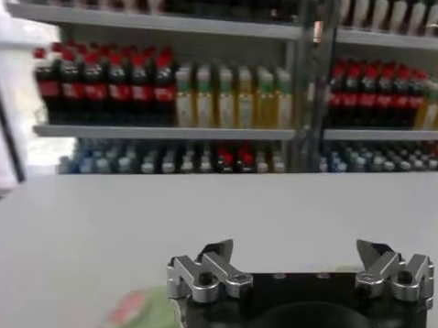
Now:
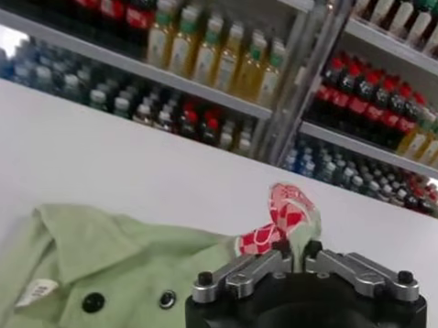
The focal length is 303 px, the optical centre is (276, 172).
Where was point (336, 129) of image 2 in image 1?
[355, 126]
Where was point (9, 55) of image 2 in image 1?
[71, 159]
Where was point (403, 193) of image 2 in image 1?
[434, 163]
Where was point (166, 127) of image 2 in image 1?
[210, 174]
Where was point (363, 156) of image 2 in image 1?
[385, 141]
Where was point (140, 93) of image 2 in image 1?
[179, 154]
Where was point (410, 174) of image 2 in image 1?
[435, 143]
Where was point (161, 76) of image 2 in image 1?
[193, 133]
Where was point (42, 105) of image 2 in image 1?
[145, 184]
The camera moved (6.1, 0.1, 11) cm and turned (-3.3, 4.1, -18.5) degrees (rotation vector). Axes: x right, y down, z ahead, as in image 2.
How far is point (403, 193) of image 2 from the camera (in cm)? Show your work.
In image 1: (434, 163)
Lens distortion: small
With the camera's turn undone = (434, 163) rotated by (3.3, -4.1, 18.5) degrees = (405, 192)
Disparity in x = 405 − 403 = 2 px, too small to triangulate
Depth ≈ 127.3 cm
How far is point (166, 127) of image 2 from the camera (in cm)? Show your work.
In image 1: (210, 174)
Lens distortion: small
With the camera's turn undone = (210, 174) rotated by (3.3, -4.1, 18.5) degrees = (193, 132)
Disparity in x = 193 − 166 = 27 px
Pixels from centre = 193 − 276 = -83 px
Depth = (focal length × move right − pixels from centre × move ahead) ÷ disparity = (303 × 6.1 − (-83) × 11) ÷ 27 = (1848.3 − (-913)) ÷ 27 = 2761.3 ÷ 27 = 102.3 cm
